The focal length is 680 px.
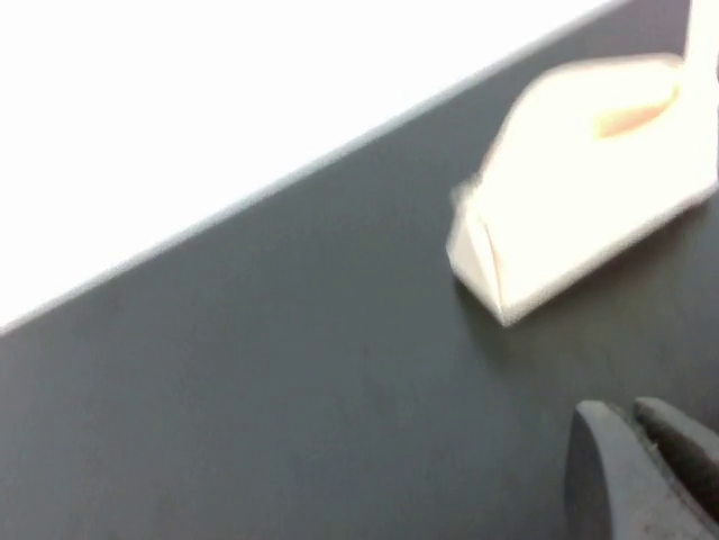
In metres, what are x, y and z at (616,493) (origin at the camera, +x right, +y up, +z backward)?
(0.032, -0.026, -0.084)

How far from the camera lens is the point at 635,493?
0.270ft

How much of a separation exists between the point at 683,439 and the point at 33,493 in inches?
20.37

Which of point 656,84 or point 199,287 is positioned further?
point 199,287

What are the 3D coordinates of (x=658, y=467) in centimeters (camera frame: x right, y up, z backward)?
(3.9, -2.4, -8.8)

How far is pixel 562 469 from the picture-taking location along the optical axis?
15.58 inches

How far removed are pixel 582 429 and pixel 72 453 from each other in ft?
1.63

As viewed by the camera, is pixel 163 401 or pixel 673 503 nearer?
pixel 673 503

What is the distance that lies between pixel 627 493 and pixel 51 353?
1.961 feet

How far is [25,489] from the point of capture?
20.08 inches

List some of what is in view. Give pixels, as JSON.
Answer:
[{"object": "pencil case", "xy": [573, 215]}]

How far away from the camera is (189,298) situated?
60.4 cm

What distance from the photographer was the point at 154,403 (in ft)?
1.76

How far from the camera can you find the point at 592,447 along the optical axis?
0.322ft

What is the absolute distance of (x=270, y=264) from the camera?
24.04 inches

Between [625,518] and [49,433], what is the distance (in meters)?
0.54

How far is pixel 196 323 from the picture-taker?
582 millimetres

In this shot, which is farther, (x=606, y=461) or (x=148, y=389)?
(x=148, y=389)
